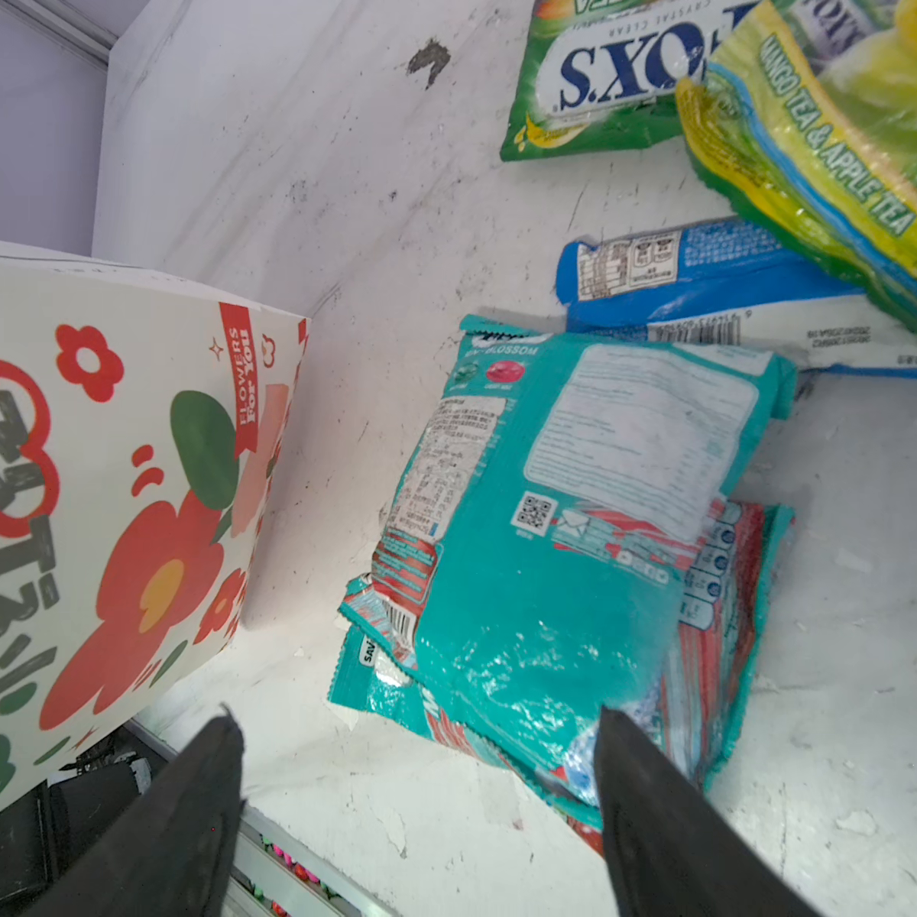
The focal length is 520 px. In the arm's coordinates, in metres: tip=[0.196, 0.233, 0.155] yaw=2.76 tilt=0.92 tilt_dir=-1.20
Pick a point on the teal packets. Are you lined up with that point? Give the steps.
Teal packets: at (559, 516)
Where the gripper would land if lowered vertically: (570, 661)
Offset right in the image ≈ -0.007 m
Offset up in the image ≈ 0.038 m
Image right, in the arm's axes = (cos(yaw), sin(yaw)) = (cos(2.76), sin(2.76)) = (-0.928, 0.372)
Image up, in the arm's axes = (-sin(yaw), cos(yaw)) = (-0.372, -0.928)
Move = offset right × image right + offset up × image up = -0.007 × (-0.928, 0.372) + 0.038 × (-0.372, -0.928) = (-0.008, -0.038) m
Goal = tip + move = (0.196, 0.233) + (-0.008, -0.038) = (0.188, 0.195) m
Length of the move = √((-0.008)² + (-0.038)²) = 0.039 m
Lined up (within 0.02 m)? 0.039 ≥ 0.02, so no
